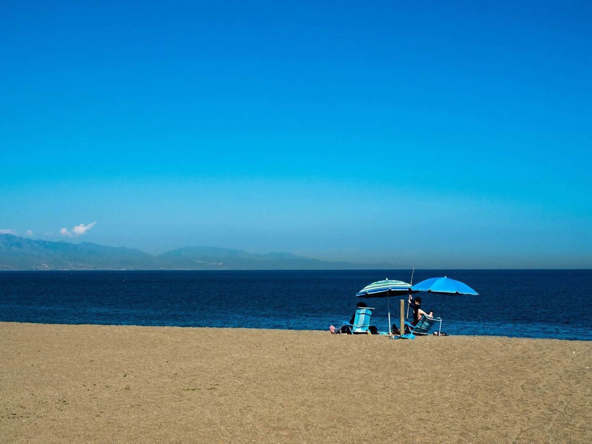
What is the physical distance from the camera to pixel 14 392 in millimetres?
10625

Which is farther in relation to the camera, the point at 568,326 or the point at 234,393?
the point at 568,326

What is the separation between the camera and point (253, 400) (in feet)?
32.4

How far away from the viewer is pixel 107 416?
901cm

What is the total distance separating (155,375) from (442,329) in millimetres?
17760

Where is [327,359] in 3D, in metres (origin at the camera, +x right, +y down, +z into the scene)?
(0.80, 3.46, 13.66)

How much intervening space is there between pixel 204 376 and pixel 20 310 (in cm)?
3452

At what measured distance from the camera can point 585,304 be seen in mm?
47844

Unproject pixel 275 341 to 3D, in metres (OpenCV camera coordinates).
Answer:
(-0.65, 3.71, 16.86)

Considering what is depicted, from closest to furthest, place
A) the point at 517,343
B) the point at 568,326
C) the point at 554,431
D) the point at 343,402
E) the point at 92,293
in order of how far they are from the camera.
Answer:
the point at 554,431 → the point at 343,402 → the point at 517,343 → the point at 568,326 → the point at 92,293

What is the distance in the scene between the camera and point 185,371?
493 inches

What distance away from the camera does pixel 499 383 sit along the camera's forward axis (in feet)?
36.2

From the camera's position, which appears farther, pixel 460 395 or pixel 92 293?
pixel 92 293

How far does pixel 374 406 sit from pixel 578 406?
352cm

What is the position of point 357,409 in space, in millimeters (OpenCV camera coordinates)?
(1048, 3202, 9250)

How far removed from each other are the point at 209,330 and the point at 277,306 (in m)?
25.7

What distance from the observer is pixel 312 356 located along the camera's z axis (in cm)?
1409

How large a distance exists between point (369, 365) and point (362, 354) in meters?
1.53

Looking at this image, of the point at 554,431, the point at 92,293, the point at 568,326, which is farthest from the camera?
the point at 92,293

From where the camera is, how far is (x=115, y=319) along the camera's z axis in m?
33.9

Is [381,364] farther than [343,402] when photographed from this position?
Yes

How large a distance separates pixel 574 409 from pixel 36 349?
1402 cm

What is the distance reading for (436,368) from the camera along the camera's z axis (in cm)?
1245
